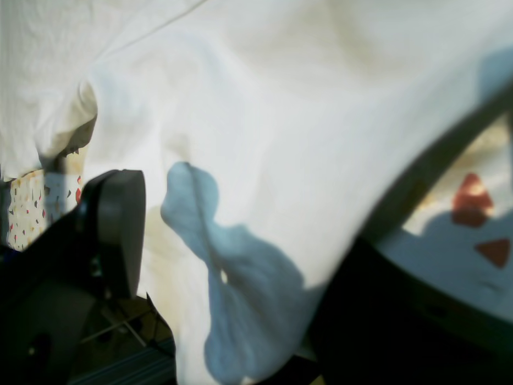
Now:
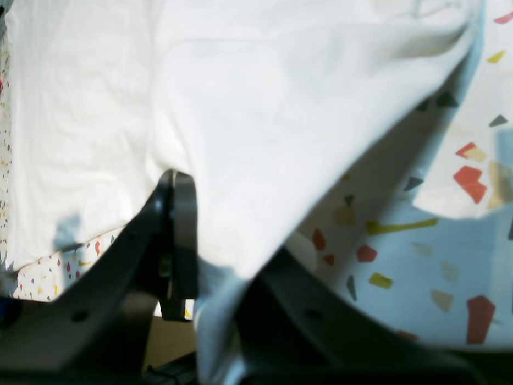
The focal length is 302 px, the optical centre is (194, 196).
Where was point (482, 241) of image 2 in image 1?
out of view
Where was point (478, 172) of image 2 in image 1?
out of view
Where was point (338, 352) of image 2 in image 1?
on the gripper
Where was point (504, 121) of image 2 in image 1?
out of view
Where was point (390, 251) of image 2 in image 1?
out of view
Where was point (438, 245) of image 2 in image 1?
out of view
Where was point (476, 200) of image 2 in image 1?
out of view
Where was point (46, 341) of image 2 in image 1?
on the gripper
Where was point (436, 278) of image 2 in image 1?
out of view
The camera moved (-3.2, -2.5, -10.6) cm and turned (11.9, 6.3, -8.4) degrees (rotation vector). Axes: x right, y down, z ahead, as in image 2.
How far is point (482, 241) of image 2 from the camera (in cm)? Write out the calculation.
Same point in image 1: out of view, so can't triangulate
Depth by eye ≈ 13.3 cm
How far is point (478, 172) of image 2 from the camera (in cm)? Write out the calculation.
Same point in image 1: out of view, so can't triangulate
Depth by eye ≈ 13.7 cm
